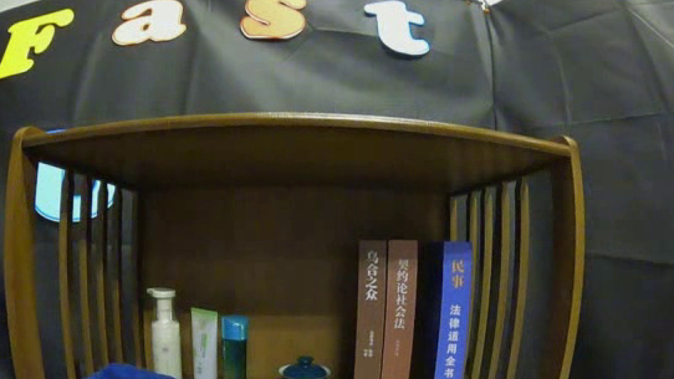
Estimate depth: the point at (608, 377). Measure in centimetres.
66.5 cm or so.
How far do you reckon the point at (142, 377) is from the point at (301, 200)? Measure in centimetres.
About 40.3 cm, straight-line.
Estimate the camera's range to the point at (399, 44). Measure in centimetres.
Roughly 121.0 cm.
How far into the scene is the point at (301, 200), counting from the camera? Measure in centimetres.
The depth is 67.9 cm.
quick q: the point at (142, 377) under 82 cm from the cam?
Yes
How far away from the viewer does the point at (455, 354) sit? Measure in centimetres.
About 46.7 cm.
